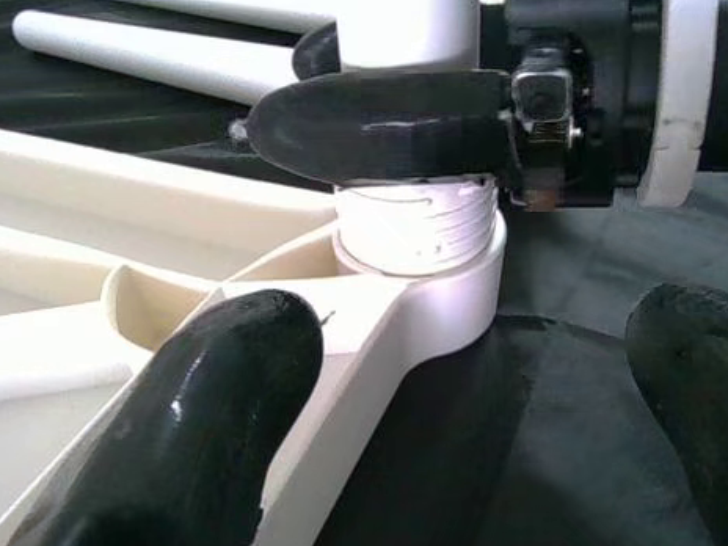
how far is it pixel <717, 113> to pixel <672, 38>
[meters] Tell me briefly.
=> Close to 0.020 m.
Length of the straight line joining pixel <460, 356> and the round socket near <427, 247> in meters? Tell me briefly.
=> Around 0.053 m.
